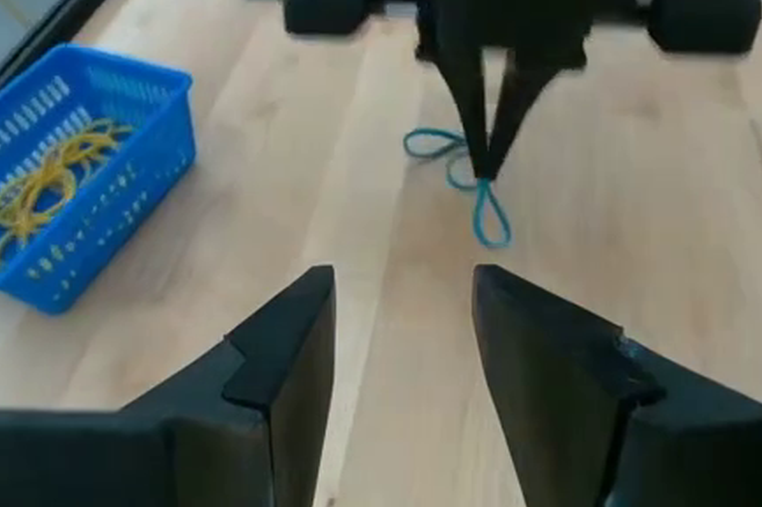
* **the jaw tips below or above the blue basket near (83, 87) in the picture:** Below.
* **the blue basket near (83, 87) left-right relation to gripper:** Left.
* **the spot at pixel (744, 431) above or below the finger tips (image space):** Below.
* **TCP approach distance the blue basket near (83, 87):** 27.4 cm.
